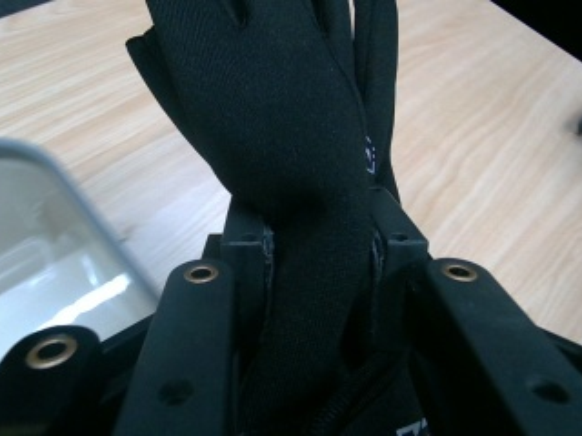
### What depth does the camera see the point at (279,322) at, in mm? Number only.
87

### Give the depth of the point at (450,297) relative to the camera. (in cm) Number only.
7.0

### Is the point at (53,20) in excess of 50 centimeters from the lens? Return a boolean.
false

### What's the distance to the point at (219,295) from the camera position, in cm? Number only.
6.9

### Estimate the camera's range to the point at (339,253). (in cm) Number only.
8.6

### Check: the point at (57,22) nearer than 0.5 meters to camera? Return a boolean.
true

